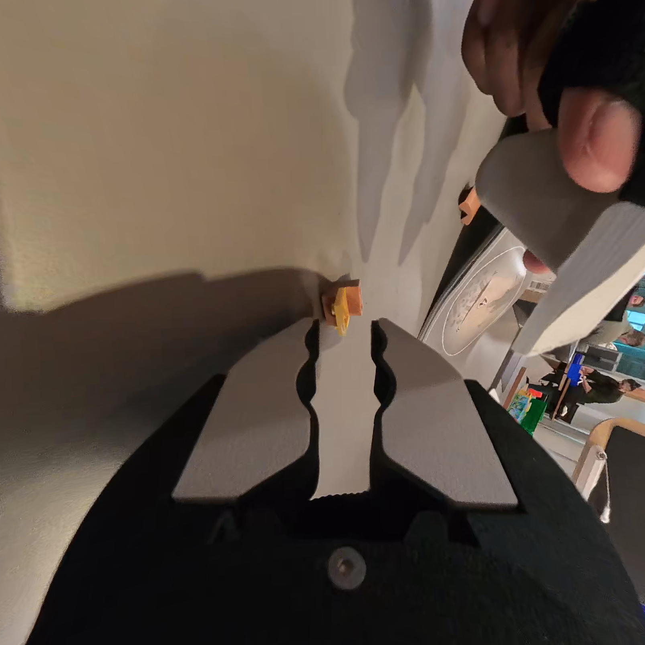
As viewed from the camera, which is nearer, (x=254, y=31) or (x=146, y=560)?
(x=146, y=560)

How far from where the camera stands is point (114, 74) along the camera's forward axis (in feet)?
0.264

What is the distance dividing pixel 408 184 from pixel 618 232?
0.358 feet

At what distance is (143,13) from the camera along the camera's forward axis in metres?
0.081

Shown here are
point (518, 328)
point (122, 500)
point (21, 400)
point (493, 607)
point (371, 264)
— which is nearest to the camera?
point (493, 607)

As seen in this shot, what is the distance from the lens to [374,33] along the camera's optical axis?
0.129 meters

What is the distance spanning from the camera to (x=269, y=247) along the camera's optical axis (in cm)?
12.2

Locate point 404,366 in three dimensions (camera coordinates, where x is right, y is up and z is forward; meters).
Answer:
(0.026, -0.014, 0.097)

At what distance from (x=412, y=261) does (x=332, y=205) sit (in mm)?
80

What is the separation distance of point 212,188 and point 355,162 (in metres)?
0.067

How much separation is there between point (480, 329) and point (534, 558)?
0.947 feet

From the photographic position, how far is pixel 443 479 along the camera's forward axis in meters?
0.063

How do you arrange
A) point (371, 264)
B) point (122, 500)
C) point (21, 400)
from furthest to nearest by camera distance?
1. point (371, 264)
2. point (21, 400)
3. point (122, 500)

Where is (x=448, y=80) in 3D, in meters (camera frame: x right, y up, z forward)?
(0.066, 0.123, 0.170)

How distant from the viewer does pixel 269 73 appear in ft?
0.345

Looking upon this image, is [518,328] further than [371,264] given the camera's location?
Yes

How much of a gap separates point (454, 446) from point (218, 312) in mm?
86

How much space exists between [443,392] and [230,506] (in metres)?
0.060

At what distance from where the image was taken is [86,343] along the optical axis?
90 mm

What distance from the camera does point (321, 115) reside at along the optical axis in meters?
0.123

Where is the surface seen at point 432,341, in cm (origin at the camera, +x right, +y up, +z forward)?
(9.0, -1.6, 25.1)

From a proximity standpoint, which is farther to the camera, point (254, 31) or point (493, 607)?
point (254, 31)

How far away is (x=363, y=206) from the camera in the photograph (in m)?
0.152
